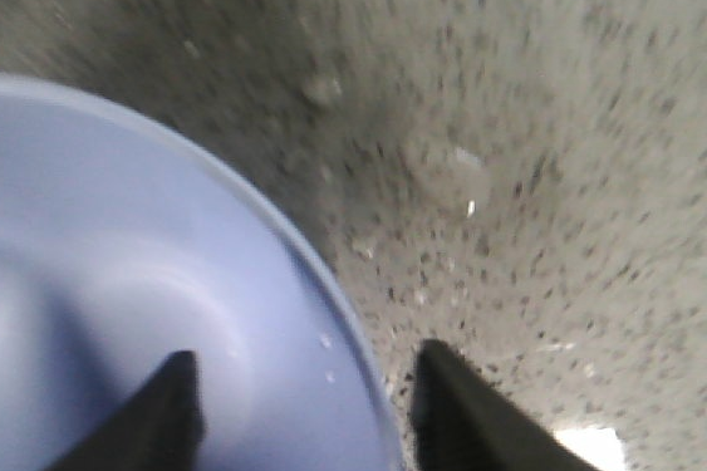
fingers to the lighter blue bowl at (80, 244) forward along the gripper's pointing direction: 0.059 m
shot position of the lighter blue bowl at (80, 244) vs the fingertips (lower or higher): higher
